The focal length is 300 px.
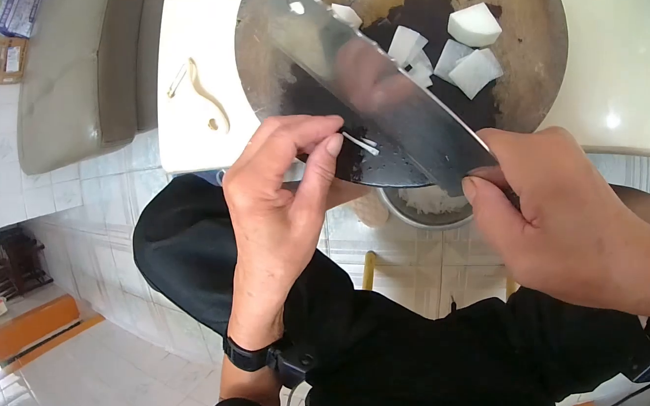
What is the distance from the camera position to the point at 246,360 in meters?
0.247

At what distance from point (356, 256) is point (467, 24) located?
26.95 inches

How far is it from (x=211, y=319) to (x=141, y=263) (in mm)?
103

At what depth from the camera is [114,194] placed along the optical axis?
3.847 ft

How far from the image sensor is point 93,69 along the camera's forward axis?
1.738 feet

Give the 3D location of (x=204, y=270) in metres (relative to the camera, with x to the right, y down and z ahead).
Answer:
(-0.124, 0.069, 0.287)

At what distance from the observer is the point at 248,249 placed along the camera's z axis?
0.192 meters

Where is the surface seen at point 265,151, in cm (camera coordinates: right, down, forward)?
(-3.6, -3.1, 17.6)

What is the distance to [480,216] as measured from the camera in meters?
0.132

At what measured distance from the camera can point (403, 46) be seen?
0.206m

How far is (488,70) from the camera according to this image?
188 mm

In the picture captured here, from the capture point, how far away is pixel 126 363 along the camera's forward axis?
44.40 inches

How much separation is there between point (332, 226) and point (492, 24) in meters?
0.677

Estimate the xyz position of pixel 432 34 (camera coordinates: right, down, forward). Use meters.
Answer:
(0.084, -0.135, 0.202)

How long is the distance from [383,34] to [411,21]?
1.04 inches

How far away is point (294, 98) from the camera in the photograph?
0.833 feet

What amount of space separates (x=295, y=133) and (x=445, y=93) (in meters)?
0.120
